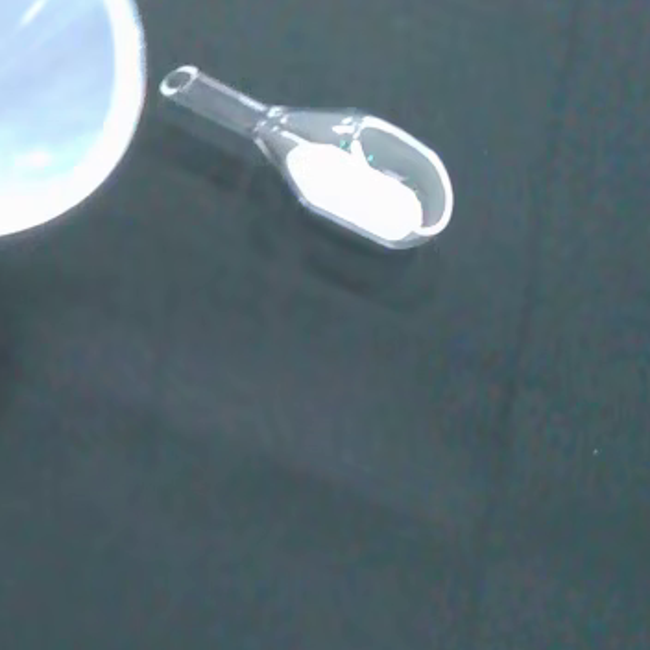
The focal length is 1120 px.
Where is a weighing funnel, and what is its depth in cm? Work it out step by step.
Position in the image: (349, 168)
Opposite edges: (166, 76), (448, 217)
Span in pixels = √((448 - 166)² + (217 - 76)²) = 315 px
Actual span ≈ 10.9 cm
Depth = focal length × actual span / span in pixels = 1120 × 10.9 / 315 = 38.8 cm
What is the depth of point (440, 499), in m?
0.368
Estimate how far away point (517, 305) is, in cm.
40.3
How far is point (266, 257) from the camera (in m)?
0.377
